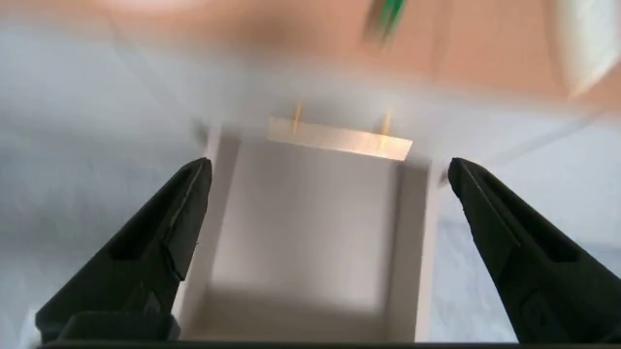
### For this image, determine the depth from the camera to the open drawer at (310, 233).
About 592 mm.

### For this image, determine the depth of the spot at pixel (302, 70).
About 268 mm.

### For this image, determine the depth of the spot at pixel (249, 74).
About 284 mm.

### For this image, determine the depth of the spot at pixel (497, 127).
About 332 mm.

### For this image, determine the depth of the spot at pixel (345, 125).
About 374 mm.

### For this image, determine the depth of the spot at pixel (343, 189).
About 610 mm.

